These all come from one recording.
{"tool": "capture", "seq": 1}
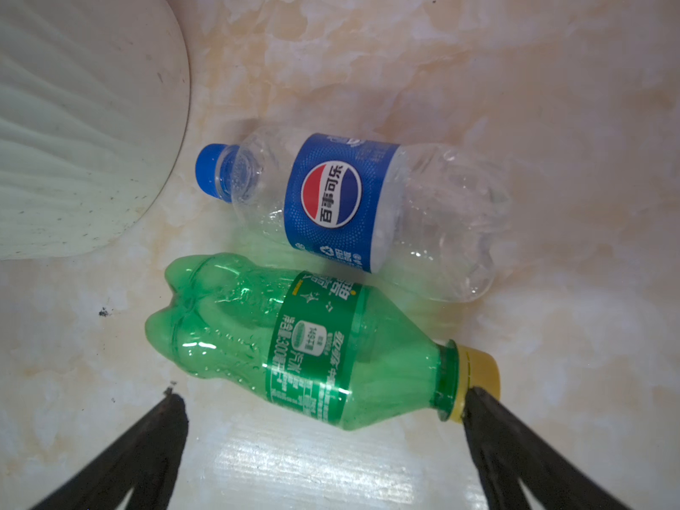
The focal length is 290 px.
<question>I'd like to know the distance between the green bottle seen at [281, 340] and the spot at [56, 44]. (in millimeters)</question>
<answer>150mm.</answer>
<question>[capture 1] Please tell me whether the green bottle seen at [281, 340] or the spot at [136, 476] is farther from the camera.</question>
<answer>The green bottle seen at [281, 340].</answer>
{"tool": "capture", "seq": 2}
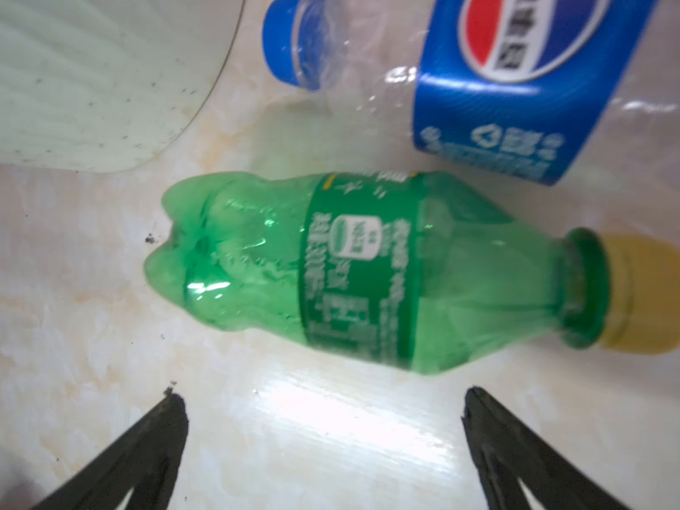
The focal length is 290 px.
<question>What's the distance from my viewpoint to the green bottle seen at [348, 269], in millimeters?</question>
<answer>77mm.</answer>
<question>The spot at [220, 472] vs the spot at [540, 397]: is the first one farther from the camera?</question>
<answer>Yes.</answer>
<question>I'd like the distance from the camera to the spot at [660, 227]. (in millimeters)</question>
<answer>106mm.</answer>
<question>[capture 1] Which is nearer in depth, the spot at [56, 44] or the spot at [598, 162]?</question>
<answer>The spot at [56, 44].</answer>
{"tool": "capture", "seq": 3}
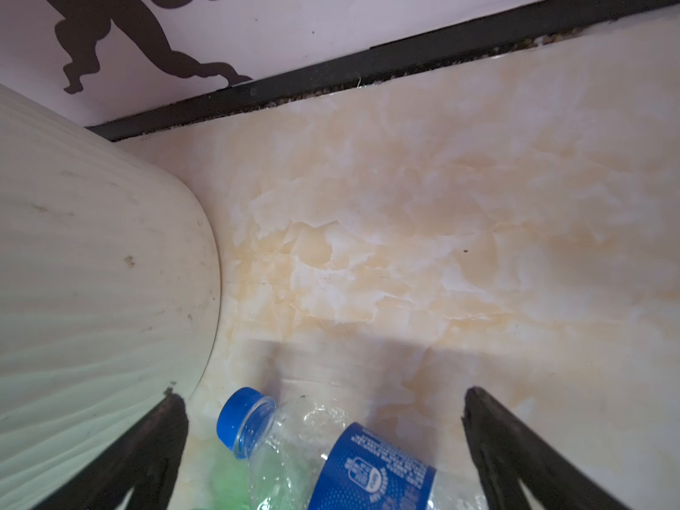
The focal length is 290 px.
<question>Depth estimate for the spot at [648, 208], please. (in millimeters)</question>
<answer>141mm.</answer>
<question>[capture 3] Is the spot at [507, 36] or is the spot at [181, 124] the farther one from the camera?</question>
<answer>The spot at [181, 124].</answer>
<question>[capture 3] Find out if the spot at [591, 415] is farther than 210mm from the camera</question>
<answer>No.</answer>
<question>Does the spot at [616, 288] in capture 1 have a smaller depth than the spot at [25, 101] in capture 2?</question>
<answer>No.</answer>
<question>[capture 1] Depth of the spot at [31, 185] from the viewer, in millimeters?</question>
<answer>126mm.</answer>
